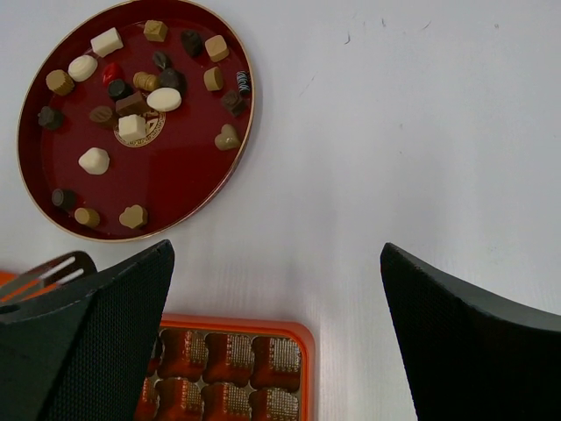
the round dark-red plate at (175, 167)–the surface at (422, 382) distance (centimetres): 34.3
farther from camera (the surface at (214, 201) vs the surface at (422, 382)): surface at (214, 201)
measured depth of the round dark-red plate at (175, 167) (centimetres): 38.9
